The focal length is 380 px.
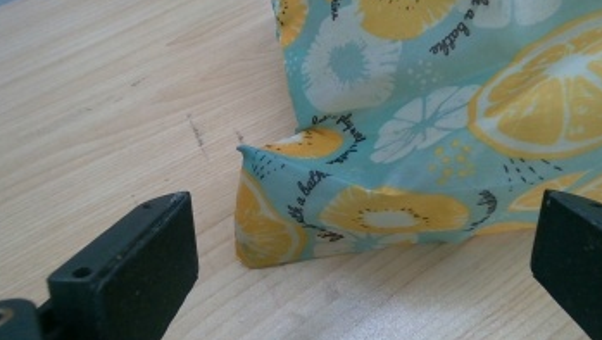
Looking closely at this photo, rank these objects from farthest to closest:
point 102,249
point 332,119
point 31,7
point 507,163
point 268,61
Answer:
point 31,7, point 268,61, point 332,119, point 507,163, point 102,249

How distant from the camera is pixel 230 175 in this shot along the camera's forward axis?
0.644 ft

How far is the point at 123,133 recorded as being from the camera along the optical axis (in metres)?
0.232

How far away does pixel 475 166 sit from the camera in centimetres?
12.7

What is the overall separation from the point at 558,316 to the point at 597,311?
69 millimetres

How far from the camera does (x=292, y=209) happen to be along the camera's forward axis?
133 mm

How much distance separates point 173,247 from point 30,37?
33.6 cm

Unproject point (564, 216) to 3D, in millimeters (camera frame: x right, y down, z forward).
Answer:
(58, 10, 79)

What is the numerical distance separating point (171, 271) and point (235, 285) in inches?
3.19

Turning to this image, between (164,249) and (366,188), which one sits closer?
(164,249)

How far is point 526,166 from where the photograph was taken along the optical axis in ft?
0.416

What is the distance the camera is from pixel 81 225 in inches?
7.77

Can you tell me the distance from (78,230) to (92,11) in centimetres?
22.3

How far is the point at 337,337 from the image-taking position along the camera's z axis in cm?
13.9

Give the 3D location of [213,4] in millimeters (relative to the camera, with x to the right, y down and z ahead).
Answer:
(-68, -129, 301)

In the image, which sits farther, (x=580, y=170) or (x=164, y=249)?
(x=580, y=170)

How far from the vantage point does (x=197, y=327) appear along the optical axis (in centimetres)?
15.3

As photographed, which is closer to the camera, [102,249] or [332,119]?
[102,249]

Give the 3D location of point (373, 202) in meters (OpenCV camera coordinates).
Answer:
(0.025, 0.011, 0.129)

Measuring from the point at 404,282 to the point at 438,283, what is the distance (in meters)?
0.013

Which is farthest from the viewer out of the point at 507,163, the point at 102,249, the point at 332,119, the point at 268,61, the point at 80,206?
the point at 268,61

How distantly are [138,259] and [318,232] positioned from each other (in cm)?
8.1

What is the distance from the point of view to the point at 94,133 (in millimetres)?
238
